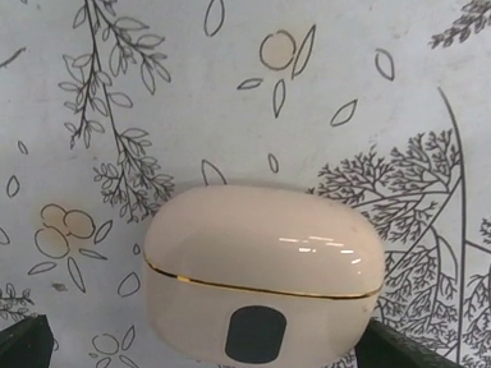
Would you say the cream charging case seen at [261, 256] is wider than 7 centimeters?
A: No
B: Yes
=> A
